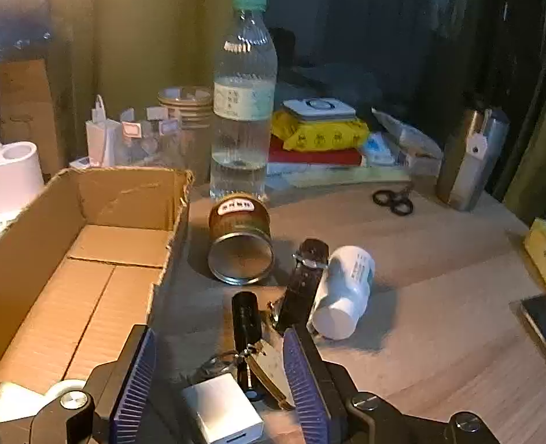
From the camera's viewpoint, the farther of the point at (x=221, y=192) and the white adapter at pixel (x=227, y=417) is the point at (x=221, y=192).
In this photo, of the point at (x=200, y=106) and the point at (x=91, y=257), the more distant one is the point at (x=200, y=106).
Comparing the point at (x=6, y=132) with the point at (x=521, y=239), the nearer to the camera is the point at (x=6, y=132).
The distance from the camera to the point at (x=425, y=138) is 55.6 centimetres.
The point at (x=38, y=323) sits 21.9 centimetres from the camera.
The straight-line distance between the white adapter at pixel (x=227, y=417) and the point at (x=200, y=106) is 31.2 centimetres.
